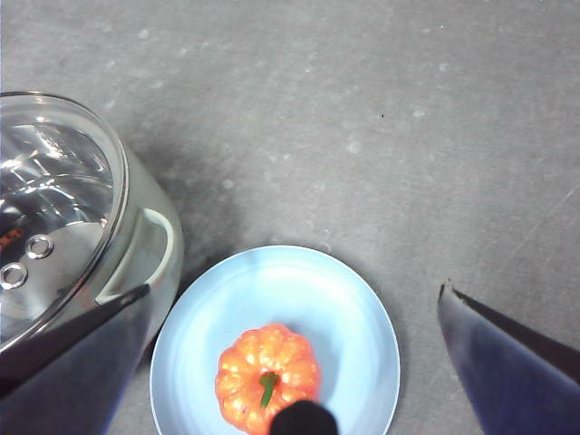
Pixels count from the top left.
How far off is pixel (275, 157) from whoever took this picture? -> 458 millimeters
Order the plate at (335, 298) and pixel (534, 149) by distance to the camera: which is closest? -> the plate at (335, 298)
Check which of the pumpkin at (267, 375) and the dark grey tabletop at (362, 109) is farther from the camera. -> the dark grey tabletop
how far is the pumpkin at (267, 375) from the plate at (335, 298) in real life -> 103 millimeters
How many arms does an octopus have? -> An octopus has eight arms.
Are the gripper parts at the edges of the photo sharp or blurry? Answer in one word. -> Blurry
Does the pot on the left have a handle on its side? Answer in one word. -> Yes
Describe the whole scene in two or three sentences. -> A small orange-red pumpkin with a green stem sits on a light blue plate on a grey surface. To the left is a pale pot with a clear, see-through top and a handle on its side. Dark, out-of-focus gripper parts reach in from the edges of the view.
